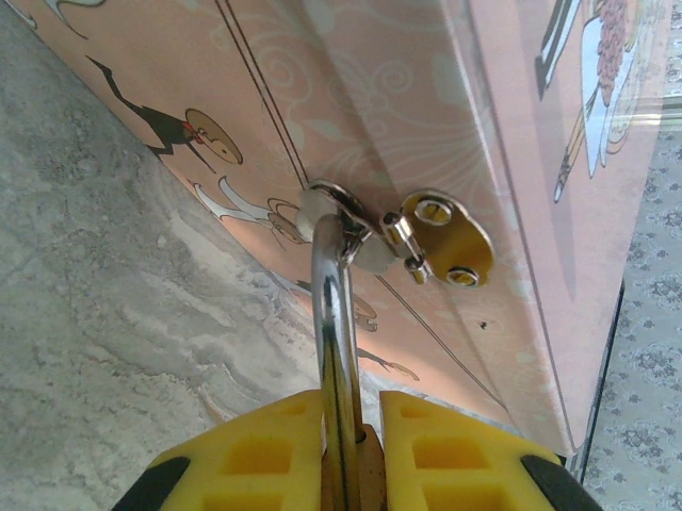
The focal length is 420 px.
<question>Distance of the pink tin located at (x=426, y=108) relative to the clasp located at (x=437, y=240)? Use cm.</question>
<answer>2.5 centimetres</answer>
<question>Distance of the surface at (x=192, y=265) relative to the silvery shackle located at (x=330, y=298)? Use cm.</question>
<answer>6.3 centimetres</answer>
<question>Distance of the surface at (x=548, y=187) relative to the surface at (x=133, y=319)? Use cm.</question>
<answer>9.8 centimetres</answer>
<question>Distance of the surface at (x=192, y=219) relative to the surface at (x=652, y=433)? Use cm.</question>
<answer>73.1 centimetres</answer>
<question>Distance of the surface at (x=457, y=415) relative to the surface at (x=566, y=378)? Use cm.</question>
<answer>4.6 centimetres</answer>
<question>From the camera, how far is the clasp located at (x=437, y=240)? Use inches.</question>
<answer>2.7 inches</answer>
